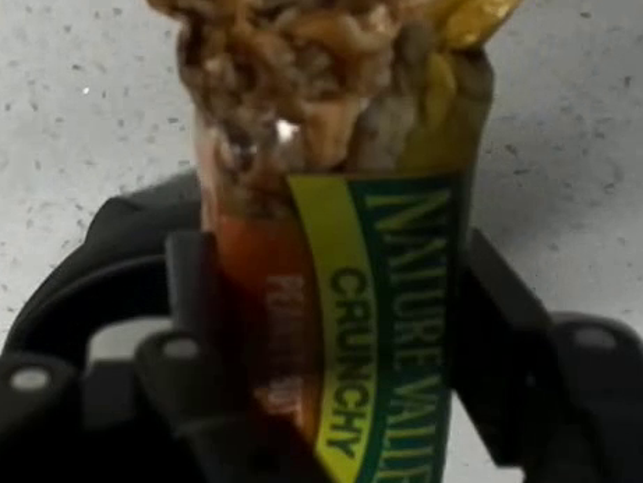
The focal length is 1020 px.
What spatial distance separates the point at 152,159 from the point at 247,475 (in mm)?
219

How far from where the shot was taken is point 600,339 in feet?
0.432

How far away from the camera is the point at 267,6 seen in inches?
5.28

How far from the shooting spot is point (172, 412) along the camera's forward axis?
0.362ft

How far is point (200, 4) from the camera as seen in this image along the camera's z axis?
0.445ft

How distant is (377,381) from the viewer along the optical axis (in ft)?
0.508

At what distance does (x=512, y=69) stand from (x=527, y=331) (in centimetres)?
16.8

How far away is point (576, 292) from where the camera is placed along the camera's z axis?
348 millimetres

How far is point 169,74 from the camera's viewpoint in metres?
0.287

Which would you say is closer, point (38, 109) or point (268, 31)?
point (268, 31)

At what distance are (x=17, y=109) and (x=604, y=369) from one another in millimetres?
214

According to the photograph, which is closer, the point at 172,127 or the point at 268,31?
the point at 268,31

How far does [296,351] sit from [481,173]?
17.5 cm

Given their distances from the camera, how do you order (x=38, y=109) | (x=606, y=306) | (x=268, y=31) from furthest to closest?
(x=606, y=306)
(x=38, y=109)
(x=268, y=31)

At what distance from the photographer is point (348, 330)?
0.494 ft

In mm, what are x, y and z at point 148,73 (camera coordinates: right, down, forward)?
(-49, -48, 286)

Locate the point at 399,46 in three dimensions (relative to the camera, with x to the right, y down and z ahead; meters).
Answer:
(0.010, -0.026, 0.136)

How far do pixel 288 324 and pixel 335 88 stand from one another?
36 millimetres

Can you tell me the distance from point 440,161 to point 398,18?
21mm

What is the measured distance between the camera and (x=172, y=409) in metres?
0.111

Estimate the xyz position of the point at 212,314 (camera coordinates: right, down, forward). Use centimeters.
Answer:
(-1.5, 1.0, 14.0)

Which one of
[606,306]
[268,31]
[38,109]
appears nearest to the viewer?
[268,31]
